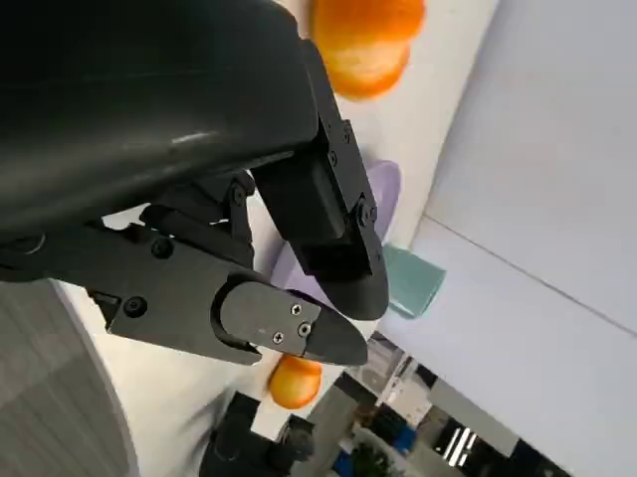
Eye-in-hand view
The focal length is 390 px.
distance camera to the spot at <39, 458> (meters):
1.235
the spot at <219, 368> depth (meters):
0.326
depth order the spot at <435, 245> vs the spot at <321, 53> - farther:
spot at <435, 245>
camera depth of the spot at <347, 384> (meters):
4.109
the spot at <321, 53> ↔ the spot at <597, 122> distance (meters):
0.429
